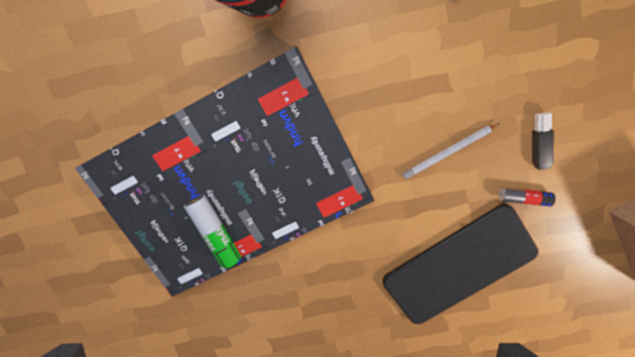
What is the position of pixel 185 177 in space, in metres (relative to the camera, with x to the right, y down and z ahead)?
(-0.122, -0.001, 0.360)

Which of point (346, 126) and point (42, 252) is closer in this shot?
point (346, 126)

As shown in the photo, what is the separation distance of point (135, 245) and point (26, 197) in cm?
11.4

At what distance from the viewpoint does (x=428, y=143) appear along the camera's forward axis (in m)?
0.367

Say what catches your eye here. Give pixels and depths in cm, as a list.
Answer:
- battery (212, 231): 35.6 cm
- pencil (449, 151): 36.3 cm
- plug (543, 142): 35.6 cm
- book (241, 168): 35.8 cm
- phone (461, 264): 40.0 cm

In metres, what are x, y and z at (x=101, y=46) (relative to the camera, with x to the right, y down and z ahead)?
(-0.185, -0.114, 0.335)

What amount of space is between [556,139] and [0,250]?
0.557m

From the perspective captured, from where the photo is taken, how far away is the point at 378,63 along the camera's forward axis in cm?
34.3

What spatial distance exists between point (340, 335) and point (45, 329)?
325 millimetres

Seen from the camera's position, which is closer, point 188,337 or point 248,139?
point 248,139

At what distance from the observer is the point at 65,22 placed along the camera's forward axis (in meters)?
0.329

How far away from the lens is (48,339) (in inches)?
17.06

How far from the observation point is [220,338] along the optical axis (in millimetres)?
436

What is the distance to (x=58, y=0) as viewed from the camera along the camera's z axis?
1.062ft

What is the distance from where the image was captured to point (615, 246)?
40.5cm

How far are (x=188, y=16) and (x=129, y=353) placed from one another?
1.203ft

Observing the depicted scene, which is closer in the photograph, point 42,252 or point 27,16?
point 27,16

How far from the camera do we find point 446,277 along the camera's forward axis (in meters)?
0.405
